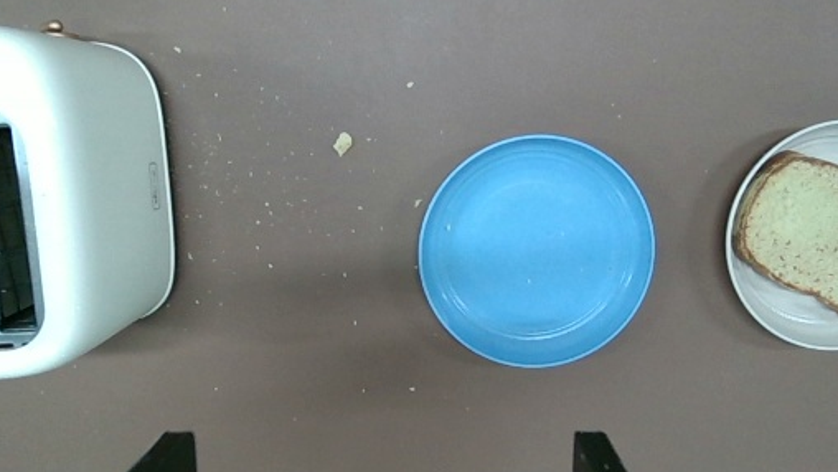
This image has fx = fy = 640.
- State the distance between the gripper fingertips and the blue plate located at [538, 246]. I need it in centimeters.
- about 40.2 cm
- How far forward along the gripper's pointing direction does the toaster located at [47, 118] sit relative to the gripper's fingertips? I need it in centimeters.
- about 22.6 cm
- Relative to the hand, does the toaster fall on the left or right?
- left
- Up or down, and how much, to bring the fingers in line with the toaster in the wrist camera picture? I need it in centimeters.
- 9.4 cm up
